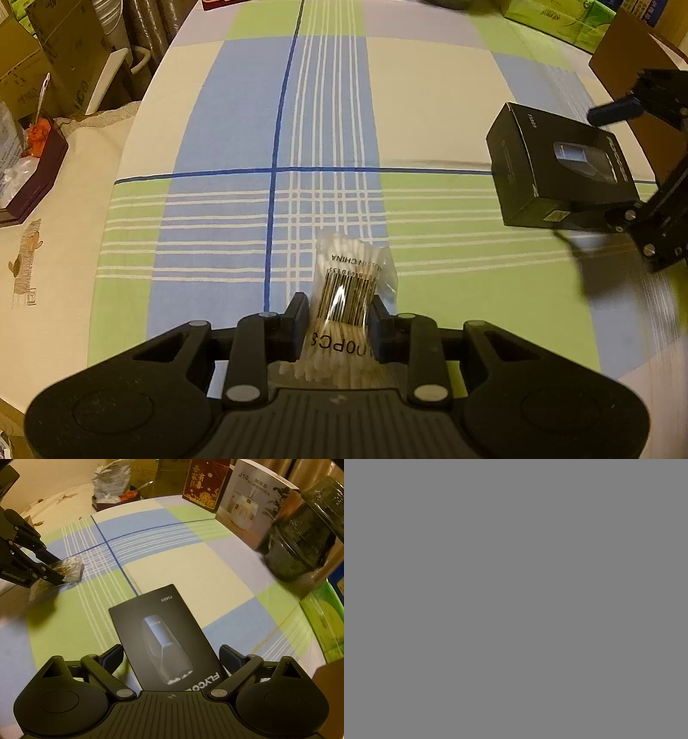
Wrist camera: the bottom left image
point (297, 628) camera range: 23.6 cm
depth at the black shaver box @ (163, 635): 14.5 cm
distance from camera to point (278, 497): 20.1 cm
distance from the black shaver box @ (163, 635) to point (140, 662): 3.2 cm
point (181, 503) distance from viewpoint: 36.7 cm
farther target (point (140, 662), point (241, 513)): point (241, 513)
